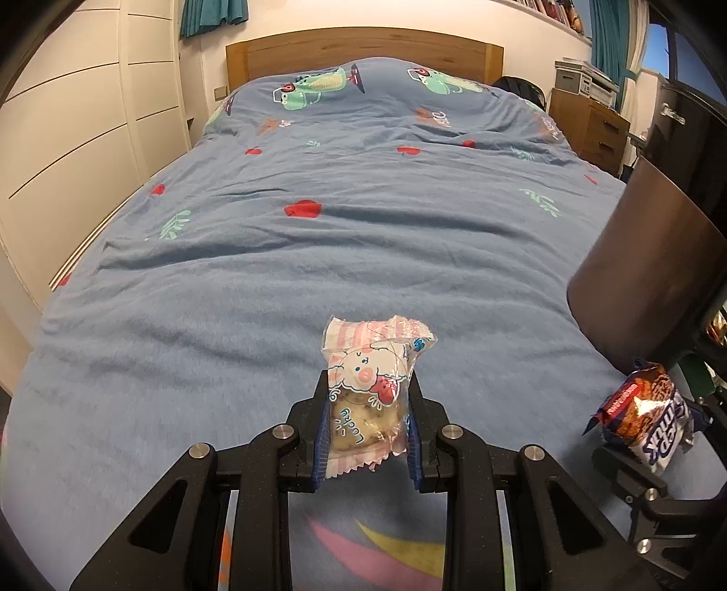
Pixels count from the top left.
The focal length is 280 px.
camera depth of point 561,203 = 0.352 m.
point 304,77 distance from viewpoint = 0.830 m.
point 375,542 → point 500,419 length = 0.099 m.
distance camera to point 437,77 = 0.777 m.
